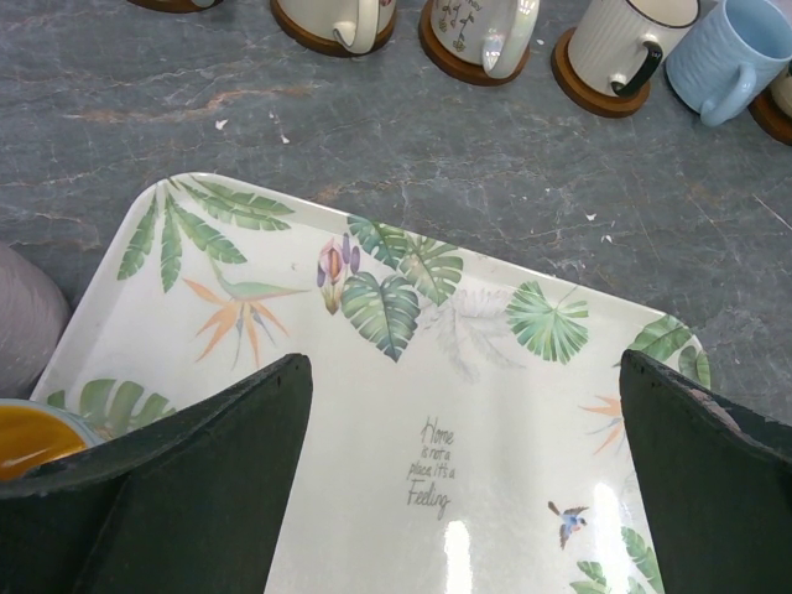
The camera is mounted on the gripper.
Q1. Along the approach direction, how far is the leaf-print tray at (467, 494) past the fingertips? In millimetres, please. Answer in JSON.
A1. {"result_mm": 45}

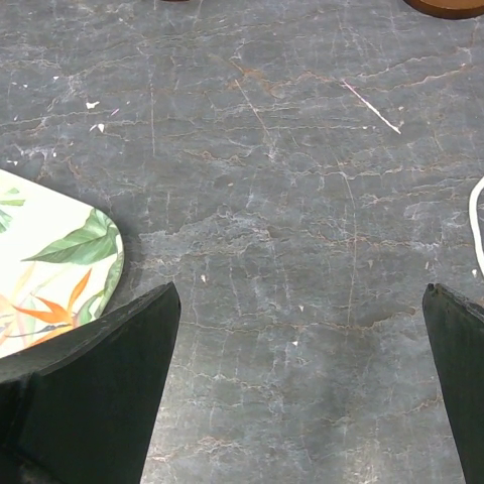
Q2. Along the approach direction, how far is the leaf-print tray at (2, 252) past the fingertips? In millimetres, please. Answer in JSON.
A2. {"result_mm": 113}

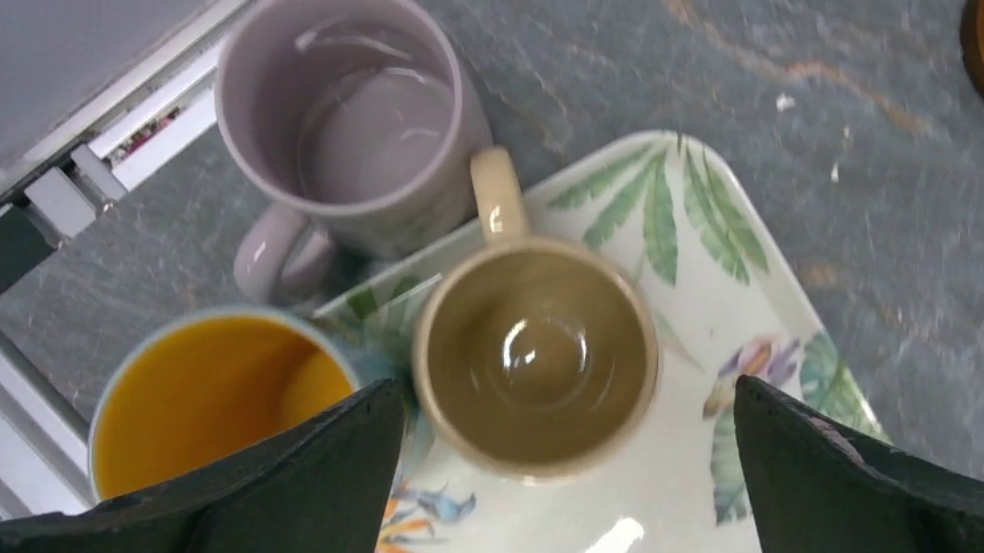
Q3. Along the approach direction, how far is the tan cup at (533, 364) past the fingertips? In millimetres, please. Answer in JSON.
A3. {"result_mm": 86}

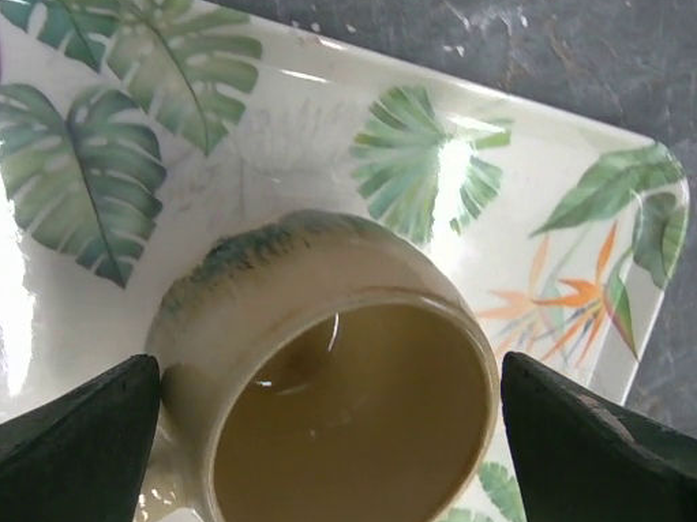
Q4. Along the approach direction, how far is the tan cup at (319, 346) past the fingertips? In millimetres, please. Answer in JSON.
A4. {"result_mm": 40}

